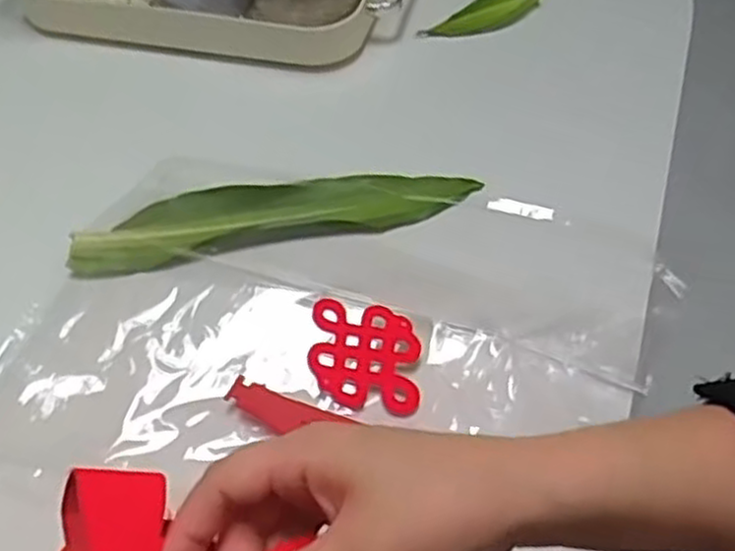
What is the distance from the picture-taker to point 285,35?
24.69 inches

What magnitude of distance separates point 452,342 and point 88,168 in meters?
0.513

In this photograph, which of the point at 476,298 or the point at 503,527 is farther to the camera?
the point at 476,298

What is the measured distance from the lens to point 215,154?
0.780 m

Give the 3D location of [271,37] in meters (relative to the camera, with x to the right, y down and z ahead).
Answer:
(-0.080, -0.197, 0.631)

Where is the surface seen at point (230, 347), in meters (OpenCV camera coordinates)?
(-0.083, 0.044, 0.463)

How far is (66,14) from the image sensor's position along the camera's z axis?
2.171ft

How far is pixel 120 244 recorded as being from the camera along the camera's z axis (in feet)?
1.651

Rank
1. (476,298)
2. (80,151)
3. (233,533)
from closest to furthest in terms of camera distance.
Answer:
(233,533)
(476,298)
(80,151)

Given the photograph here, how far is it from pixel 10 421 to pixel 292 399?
161 mm

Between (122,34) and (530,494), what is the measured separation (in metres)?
0.574

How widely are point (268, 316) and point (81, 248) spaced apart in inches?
5.42

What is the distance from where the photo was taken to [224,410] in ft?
1.411

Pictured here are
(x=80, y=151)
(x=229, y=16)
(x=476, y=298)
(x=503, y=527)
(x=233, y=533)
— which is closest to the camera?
(x=503, y=527)

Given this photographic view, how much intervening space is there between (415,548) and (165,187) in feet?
1.258

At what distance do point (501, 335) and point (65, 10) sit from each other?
475 millimetres

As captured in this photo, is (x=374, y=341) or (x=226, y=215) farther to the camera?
(x=226, y=215)

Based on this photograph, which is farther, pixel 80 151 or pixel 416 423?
pixel 80 151

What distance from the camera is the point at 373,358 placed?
1.474ft

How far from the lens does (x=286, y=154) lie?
764 mm

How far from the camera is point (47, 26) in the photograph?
26.63 inches

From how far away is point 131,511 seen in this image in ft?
0.905

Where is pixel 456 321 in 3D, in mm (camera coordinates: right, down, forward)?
(56, 29, 483)
